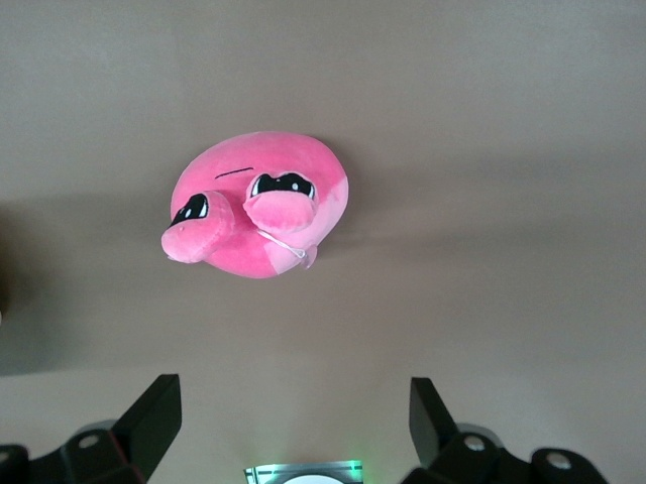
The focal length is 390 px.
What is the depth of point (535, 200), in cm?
48.5
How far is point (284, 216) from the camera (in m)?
0.284
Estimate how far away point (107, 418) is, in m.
0.604
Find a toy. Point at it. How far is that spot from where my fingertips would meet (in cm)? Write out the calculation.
Where the fingertips would meet: at (299, 385), depth ~ 16.4 cm
Toy: at (260, 197), depth ~ 28.8 cm
Forward = object depth - fingertip depth = 28.8 - 16.4 = 12.4 cm
Right of the fingertips ~ -3.7 cm
Down from the fingertips ~ -9.4 cm
Total distance = sqrt(forward**2 + right**2 + down**2) = sqrt(12.4**2 + (-3.7)**2 + (-9.4)**2) = 16.0 cm
